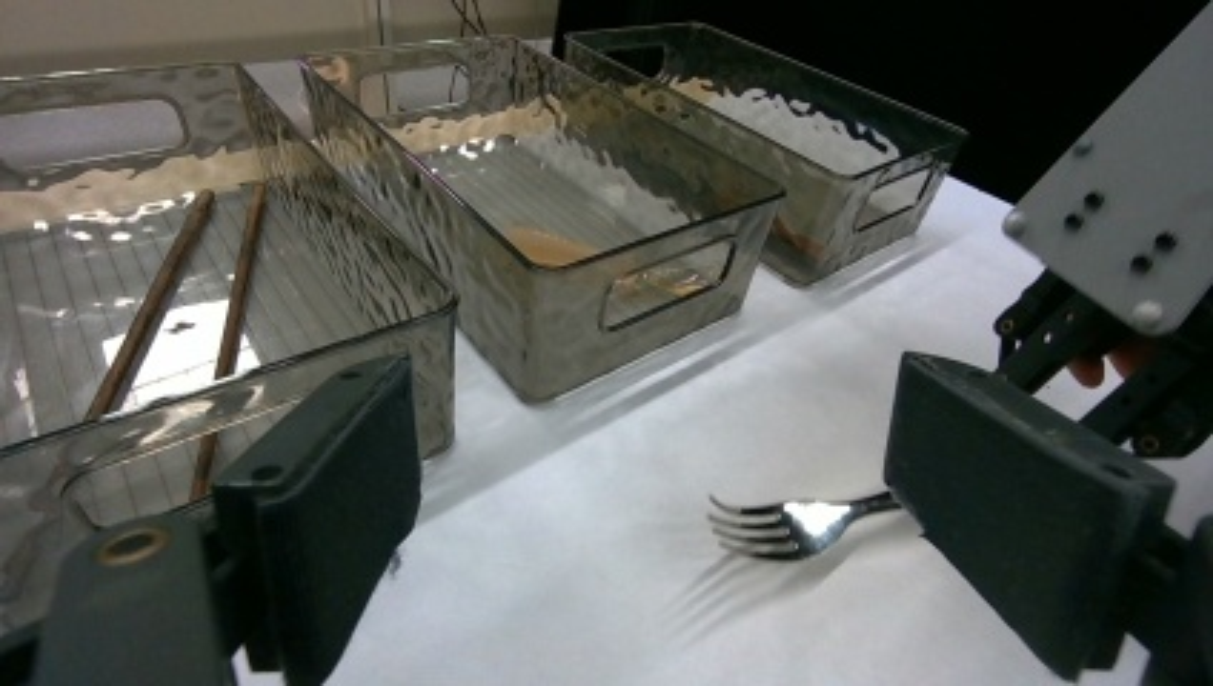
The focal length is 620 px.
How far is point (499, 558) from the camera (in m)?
0.228
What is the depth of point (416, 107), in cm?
43.7
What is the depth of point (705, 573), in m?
0.233
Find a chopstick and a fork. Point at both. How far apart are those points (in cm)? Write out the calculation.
Chopstick: at (230, 344), depth ≈ 28.2 cm
Fork: at (791, 530), depth ≈ 24.2 cm
Gap in the image plane ≈ 25.5 cm
Depth gap = 28.2 − 24.2 = 4.0 cm
Total distance = √(gap in the image plane² + depth gap²) = √(25.5² + 4.0²) = 25.8 cm
